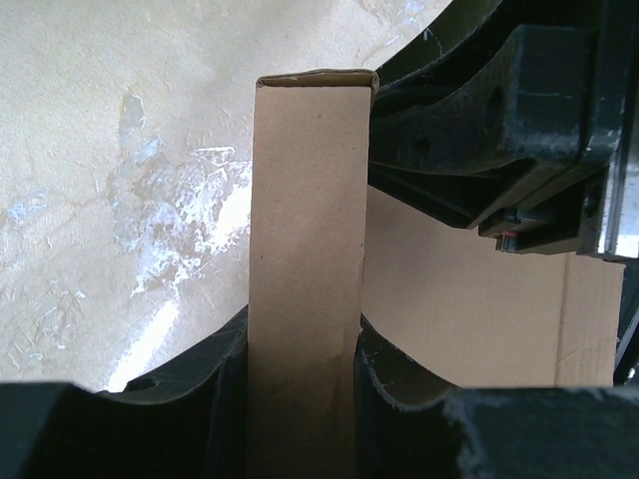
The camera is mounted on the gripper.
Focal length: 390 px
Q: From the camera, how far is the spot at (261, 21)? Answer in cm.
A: The z-distance from the camera to the spot at (261, 21) is 24.1 cm.
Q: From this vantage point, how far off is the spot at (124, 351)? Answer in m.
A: The spot at (124, 351) is at a depth of 0.222 m.
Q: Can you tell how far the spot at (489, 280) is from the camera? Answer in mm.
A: The range from the camera to the spot at (489, 280) is 234 mm.
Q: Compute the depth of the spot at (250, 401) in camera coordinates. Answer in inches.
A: The spot at (250, 401) is at a depth of 3.8 in.
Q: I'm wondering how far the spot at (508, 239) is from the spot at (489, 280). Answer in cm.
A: Measured point to point, the spot at (489, 280) and the spot at (508, 239) are 10.7 cm apart.
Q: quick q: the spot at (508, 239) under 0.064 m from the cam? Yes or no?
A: No
